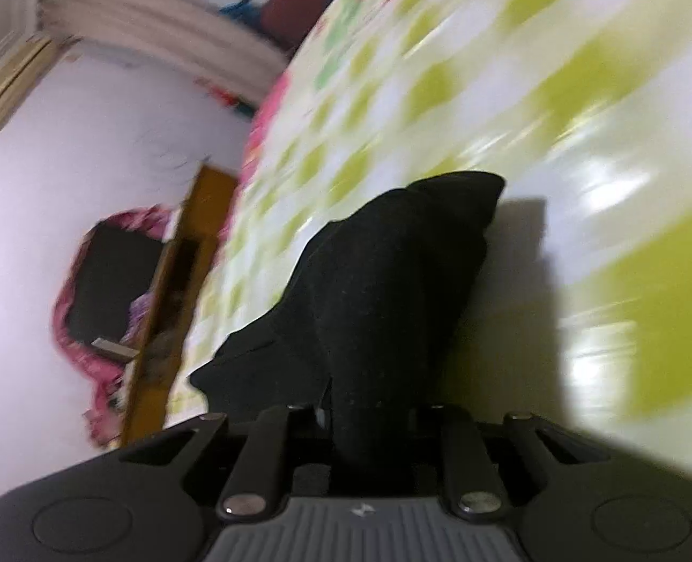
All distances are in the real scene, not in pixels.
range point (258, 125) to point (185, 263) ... 67.0 centimeters
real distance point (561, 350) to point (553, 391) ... 1.4 centimeters
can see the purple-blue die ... no
